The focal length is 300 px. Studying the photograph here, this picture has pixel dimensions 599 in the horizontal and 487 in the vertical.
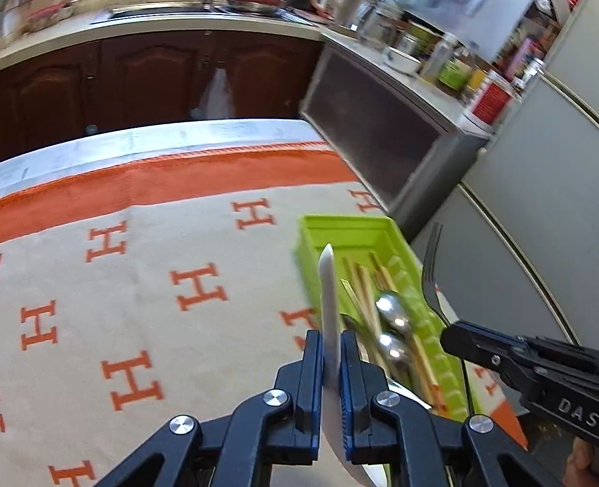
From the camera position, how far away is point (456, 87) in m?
0.73

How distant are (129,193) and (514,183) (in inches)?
26.20

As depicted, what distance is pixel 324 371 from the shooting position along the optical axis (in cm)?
10.1

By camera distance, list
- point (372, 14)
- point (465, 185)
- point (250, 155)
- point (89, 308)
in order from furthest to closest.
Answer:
point (372, 14), point (465, 185), point (250, 155), point (89, 308)

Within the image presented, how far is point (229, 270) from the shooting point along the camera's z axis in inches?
11.61

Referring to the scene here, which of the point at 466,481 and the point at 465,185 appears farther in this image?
the point at 465,185

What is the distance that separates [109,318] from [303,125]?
18.26 inches

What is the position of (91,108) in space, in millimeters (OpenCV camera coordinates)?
(-646, -426, 693)

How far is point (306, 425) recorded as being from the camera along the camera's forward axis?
2.74 inches

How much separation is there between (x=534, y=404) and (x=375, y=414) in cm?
8.2

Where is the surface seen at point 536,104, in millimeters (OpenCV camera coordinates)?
(450, -285, 400)

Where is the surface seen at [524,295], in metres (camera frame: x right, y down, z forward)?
(0.475, 0.103, 0.500)

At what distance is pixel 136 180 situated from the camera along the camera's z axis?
335 mm

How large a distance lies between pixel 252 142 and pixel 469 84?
0.70 metres

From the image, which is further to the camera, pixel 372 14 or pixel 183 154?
pixel 372 14

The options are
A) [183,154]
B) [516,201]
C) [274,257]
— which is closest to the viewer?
[274,257]

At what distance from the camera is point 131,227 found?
11.48 inches

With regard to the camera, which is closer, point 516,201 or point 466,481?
point 466,481

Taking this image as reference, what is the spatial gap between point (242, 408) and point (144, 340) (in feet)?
0.64

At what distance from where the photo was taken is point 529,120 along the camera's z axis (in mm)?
426

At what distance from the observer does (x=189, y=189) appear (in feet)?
1.15

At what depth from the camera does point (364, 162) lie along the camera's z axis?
2.782ft

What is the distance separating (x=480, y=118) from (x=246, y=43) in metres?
0.73
